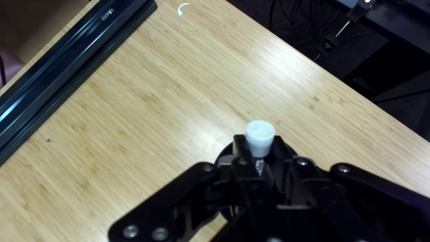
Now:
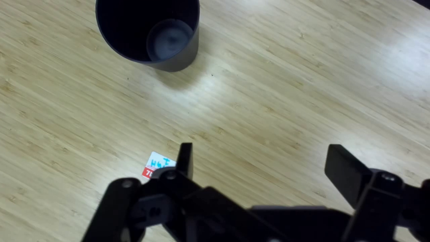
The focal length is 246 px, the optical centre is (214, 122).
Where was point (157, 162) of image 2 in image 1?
out of view
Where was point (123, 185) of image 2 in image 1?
on the gripper
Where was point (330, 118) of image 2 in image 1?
out of view
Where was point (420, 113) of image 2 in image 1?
out of view
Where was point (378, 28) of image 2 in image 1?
out of view
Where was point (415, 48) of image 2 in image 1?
out of view
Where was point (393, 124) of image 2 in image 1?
out of view
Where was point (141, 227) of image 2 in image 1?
on the gripper
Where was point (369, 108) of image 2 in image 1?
out of view
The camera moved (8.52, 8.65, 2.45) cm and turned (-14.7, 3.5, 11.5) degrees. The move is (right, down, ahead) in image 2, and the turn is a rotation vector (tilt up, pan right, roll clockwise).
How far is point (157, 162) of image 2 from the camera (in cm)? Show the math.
In image 1: out of view, so can't triangulate
Estimated depth ≈ 33.6 cm
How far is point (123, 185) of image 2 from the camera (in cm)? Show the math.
In image 1: it moves with the camera, so can't triangulate
Estimated depth ≈ 10.6 cm
